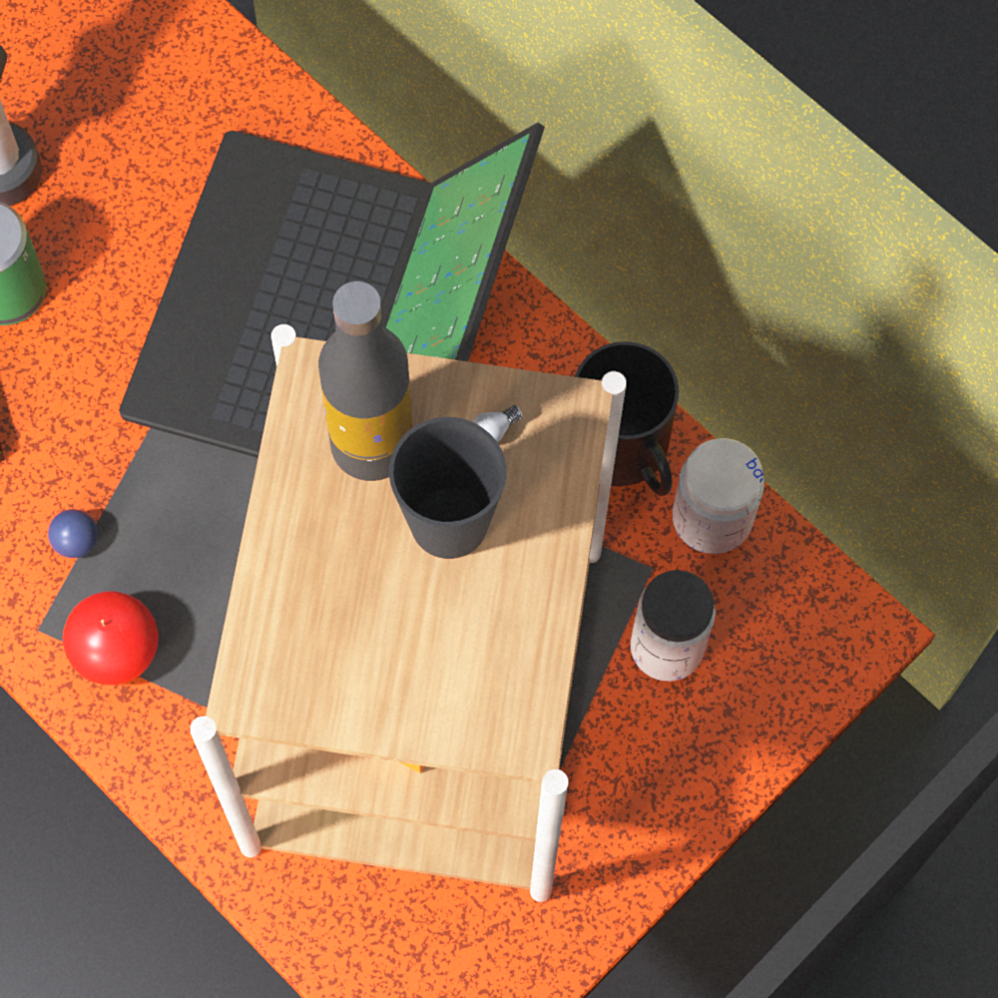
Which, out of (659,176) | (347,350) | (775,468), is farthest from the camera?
(775,468)

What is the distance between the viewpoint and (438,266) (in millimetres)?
2067

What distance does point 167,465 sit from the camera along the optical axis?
208.5 centimetres

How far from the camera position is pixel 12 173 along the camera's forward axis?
7.054 feet

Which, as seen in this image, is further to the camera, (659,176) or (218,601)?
(659,176)

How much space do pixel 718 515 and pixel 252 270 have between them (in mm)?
493

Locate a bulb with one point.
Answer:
[498,421]

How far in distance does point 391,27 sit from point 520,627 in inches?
40.88

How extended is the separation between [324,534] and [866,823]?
116.6cm

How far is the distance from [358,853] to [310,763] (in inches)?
7.28

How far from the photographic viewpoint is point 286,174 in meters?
2.18

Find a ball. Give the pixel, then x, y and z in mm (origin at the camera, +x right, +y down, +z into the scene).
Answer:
(72, 533), at (-366, 30, 2017)

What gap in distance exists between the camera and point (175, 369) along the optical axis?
210.5cm

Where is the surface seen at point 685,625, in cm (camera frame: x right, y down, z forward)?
(15.1, 10.3, 191.0)

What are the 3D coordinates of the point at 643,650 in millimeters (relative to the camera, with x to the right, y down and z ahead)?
(121, 127, 1970)

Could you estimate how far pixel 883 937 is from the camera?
8.528 ft

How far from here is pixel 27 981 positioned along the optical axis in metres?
2.57

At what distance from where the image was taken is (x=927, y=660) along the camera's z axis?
8.568ft

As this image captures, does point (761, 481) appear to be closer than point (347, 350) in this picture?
No
